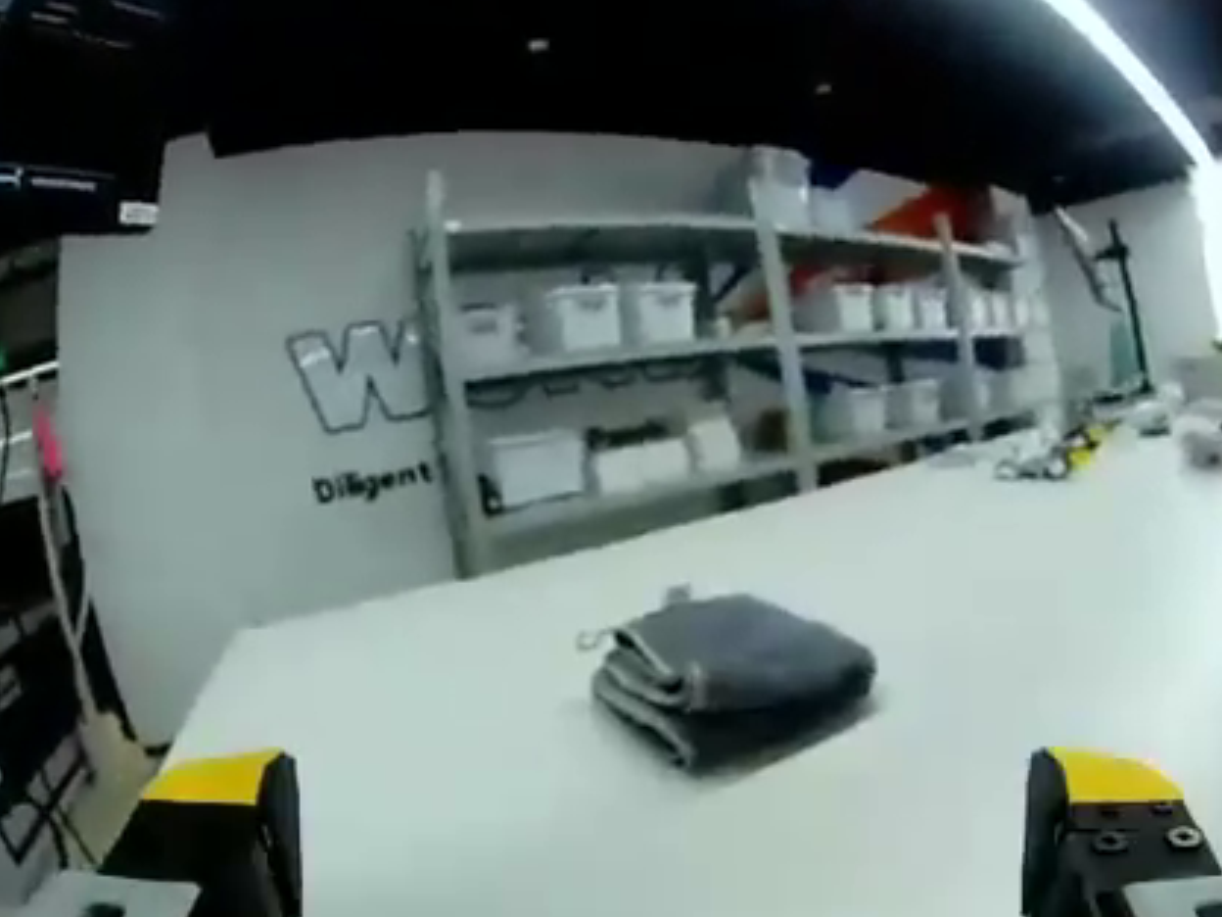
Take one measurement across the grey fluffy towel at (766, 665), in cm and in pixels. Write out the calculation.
Actual size ~ 19.2 cm
Edge pixels: (610, 708), (857, 641)
Apparent size = sqrt((857 - 610)**2 + (708 - 641)**2) = 256 px
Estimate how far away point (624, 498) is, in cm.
261.0
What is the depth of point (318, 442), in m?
2.44
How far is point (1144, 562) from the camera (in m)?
0.54
